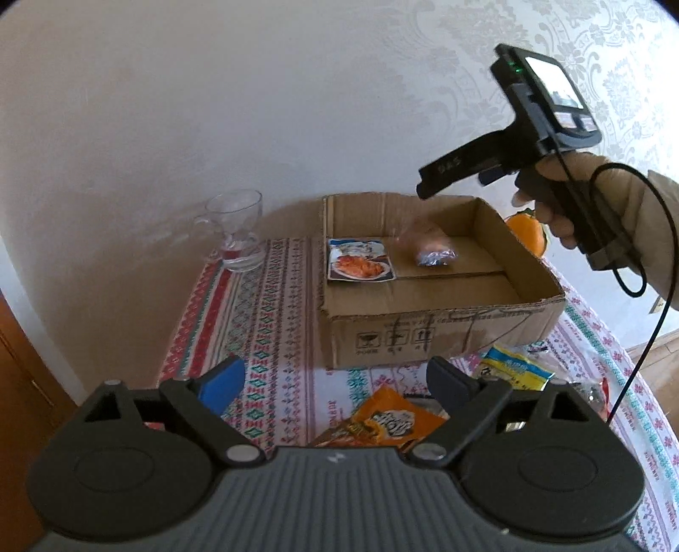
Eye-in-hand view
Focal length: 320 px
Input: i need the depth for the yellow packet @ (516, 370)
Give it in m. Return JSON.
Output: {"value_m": 0.23}
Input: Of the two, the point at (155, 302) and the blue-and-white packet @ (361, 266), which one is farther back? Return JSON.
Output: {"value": "point at (155, 302)"}
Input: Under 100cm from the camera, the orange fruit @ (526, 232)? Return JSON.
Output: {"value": true}
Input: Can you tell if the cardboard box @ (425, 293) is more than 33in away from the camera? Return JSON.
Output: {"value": false}
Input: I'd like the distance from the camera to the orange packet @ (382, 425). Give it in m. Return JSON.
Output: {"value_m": 0.23}
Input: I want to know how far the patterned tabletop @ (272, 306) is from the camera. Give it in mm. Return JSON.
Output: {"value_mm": 367}
